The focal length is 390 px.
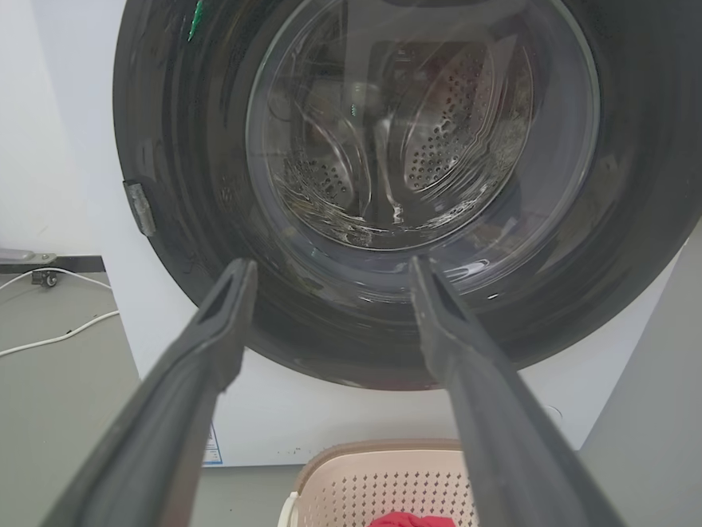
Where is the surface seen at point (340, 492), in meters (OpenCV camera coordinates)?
(-0.014, 0.282, 0.493)

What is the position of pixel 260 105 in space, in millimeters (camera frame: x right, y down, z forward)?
(-79, -136, 330)

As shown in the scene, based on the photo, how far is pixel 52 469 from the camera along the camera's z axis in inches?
23.39

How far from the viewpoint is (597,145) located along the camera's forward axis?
1.099 ft

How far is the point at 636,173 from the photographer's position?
1.088 ft

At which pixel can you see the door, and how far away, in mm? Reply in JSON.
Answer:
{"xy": [664, 128], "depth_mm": 308}

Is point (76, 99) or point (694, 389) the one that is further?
point (694, 389)

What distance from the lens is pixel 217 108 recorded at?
30.7cm

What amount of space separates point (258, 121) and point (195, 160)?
0.211 ft

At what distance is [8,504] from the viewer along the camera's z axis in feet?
1.791

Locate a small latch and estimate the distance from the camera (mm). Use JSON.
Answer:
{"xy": [140, 208], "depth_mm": 318}

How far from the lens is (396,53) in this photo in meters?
0.331

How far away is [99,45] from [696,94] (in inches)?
18.15

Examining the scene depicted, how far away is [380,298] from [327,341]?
0.071 meters

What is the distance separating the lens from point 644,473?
61.3 cm

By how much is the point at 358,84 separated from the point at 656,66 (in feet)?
0.761

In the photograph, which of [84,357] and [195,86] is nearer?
[195,86]

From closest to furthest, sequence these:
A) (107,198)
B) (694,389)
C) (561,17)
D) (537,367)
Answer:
(561,17) → (107,198) → (537,367) → (694,389)

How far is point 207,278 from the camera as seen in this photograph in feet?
1.189
